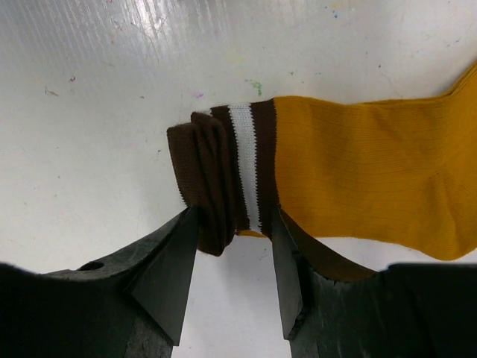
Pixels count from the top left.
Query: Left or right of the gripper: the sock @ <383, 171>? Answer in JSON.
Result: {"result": "right"}
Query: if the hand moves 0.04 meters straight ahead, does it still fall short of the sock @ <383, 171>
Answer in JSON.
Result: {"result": false}
